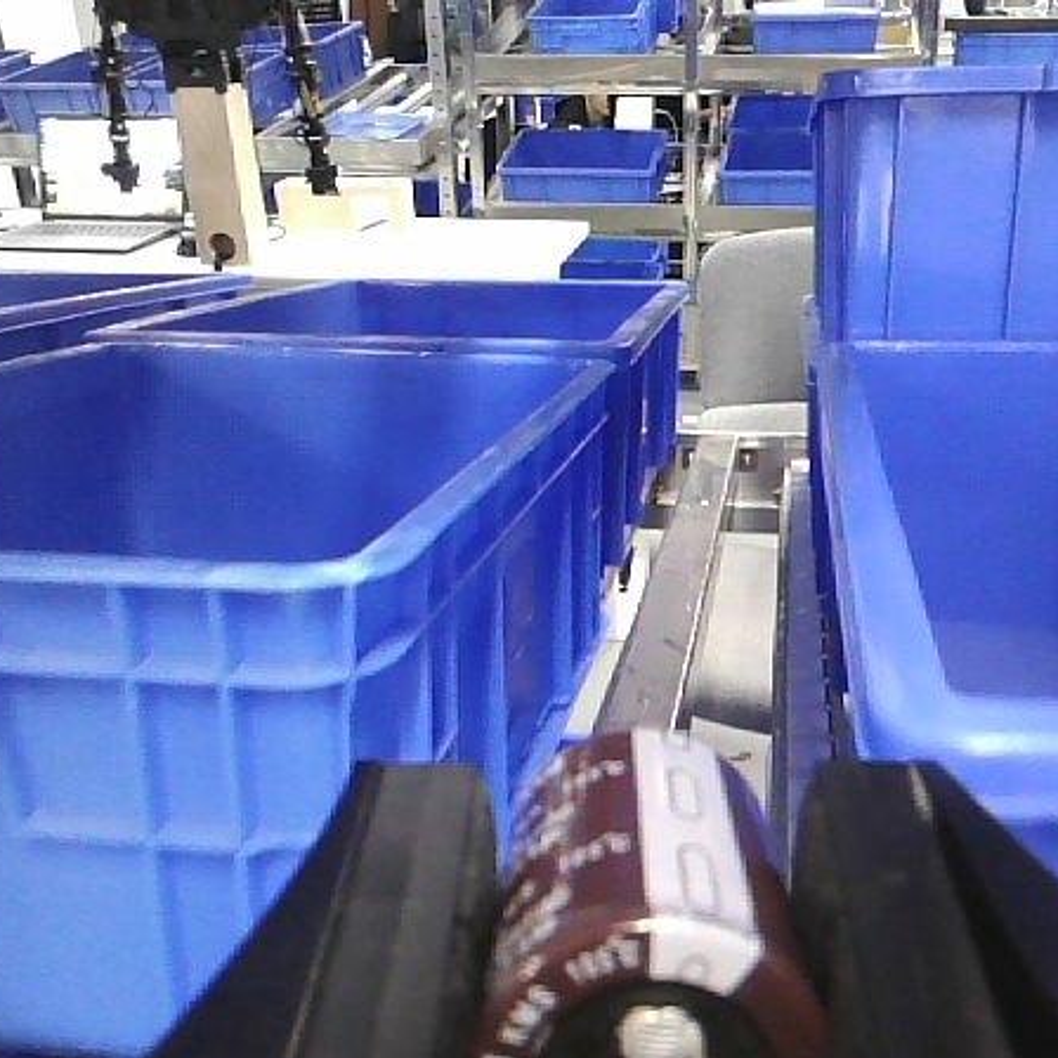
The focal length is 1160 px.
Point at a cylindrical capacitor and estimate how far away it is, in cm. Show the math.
Pixel: (652, 1004)
Endpoints: (499, 931), (792, 931)
Apparent span = 792 - 499 = 293 px
Real span ≈ 2.5 cm
Distance from the camera = focal length * real span / apparent span = 1160 * 2.5 / 293 = 9.9 cm
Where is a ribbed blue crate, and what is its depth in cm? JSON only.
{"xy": [201, 577], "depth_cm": 28.7}
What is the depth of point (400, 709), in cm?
33.5
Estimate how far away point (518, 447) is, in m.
0.437
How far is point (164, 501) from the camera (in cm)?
72.3
